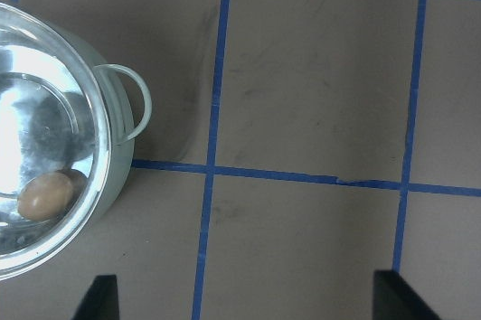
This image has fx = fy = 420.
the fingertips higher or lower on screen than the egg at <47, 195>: lower
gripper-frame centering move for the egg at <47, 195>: left by 171 mm and down by 30 mm
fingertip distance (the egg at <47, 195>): 298 mm
